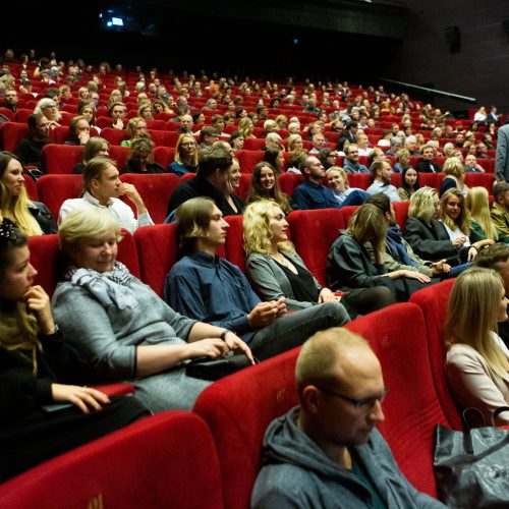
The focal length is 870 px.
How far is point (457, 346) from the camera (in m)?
2.545
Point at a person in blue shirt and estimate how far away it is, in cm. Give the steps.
Position in the image: (233, 289)
Endpoints: (178, 240), (302, 342)
Span in pixels = √((302 − 178)² + (342 − 240)²) = 161 px
True span ≈ 53.3 cm
Distance = focal length × true span / span in pixels = 870 × 53.3 / 161 = 288.0 cm
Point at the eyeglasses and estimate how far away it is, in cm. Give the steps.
Position in the image: (358, 402)
Endpoints: (317, 388), (383, 401)
Span in pixels = √((383 − 317)² + (401 − 388)²) = 67 px
True span ≈ 14.3 cm
Distance = focal length × true span / span in pixels = 870 × 14.3 / 67 = 185.7 cm
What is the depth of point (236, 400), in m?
1.859
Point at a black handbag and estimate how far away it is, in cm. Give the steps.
Position in the image: (217, 366)
Endpoints: (185, 372), (257, 360)
Span in pixels = √((257 − 185)² + (372 − 360)²) = 73 px
True span ≈ 20.0 cm
Distance = focal length × true span / span in pixels = 870 × 20.0 / 73 = 238.4 cm
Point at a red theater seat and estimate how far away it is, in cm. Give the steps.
Position in the image: (436, 342)
Endpoints: (431, 286), (452, 427)
Span in pixels = √((452 − 431)² + (427 − 286)²) = 143 px
True span ≈ 41.8 cm
Distance = focal length × true span / span in pixels = 870 × 41.8 / 143 = 254.3 cm
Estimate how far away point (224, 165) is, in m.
3.791
